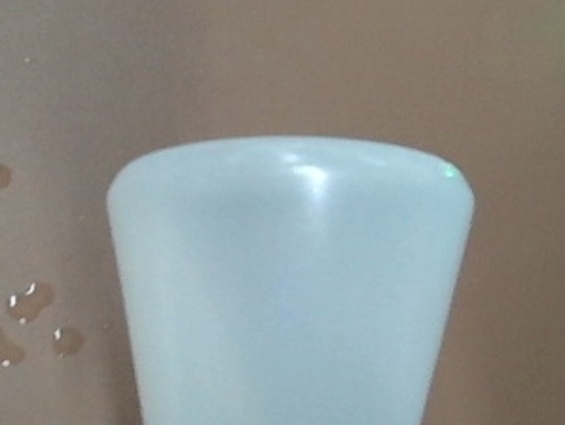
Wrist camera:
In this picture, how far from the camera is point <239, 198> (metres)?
0.12 metres
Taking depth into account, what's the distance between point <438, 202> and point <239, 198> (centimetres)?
3 centimetres
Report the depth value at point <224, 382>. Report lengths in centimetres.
12 centimetres
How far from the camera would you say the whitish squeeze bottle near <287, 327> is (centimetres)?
11 centimetres
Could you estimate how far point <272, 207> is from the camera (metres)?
0.11 metres
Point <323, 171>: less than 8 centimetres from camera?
no
